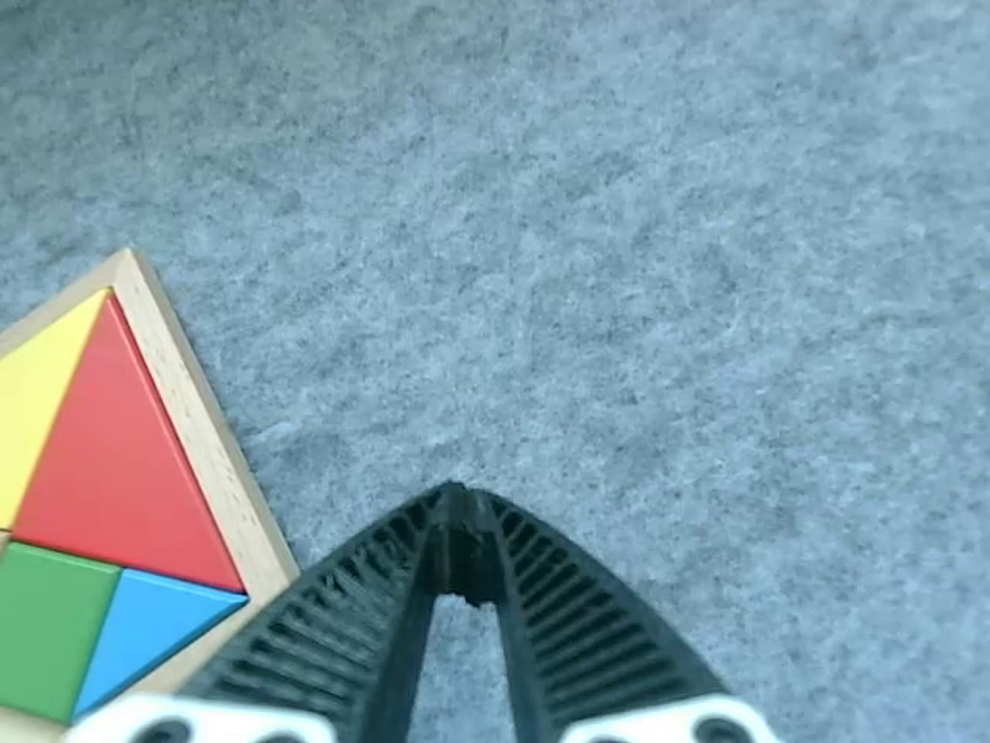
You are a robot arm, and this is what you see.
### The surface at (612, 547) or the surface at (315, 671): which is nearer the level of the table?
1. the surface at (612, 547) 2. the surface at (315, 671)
1

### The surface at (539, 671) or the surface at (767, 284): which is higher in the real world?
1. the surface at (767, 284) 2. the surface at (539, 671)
2

